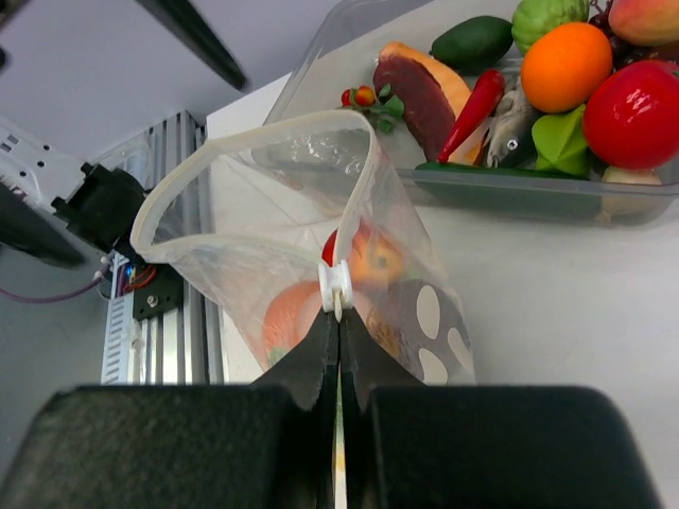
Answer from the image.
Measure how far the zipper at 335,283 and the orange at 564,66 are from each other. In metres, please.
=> Just about 0.349 m.
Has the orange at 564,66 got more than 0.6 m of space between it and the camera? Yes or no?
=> no
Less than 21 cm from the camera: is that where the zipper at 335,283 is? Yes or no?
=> yes
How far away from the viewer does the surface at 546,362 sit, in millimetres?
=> Its depth is about 336 mm.
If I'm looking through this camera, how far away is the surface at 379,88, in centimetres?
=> The camera is 54.3 cm from the surface at 379,88.
